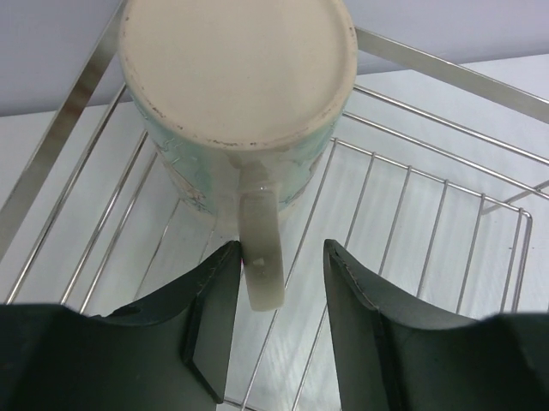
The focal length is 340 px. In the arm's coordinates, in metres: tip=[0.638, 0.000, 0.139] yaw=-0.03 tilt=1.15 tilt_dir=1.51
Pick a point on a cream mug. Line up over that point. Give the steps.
Cream mug: at (238, 83)
Where the gripper would land: (281, 249)
Gap right in the image ≈ -0.017 m
Gap up in the image ≈ 0.044 m
Image right, in the arm's axes = (cos(yaw), sin(yaw)) = (cos(-0.03), sin(-0.03)) = (1.000, -0.030)
Image up, in the arm's axes = (-sin(yaw), cos(yaw)) = (0.030, 1.000)
Move = gap right × image right + gap up × image up = -0.017 × (1.000, -0.030) + 0.044 × (0.030, 1.000) = (-0.016, 0.045) m
Target = tip + move = (0.638, 0.000) + (-0.016, 0.045) = (0.622, 0.045) m
Length of the move = √((-0.016)² + 0.045²) = 0.048 m
Lined up already (within 0.02 m)? 0.048 ≥ 0.02, so no
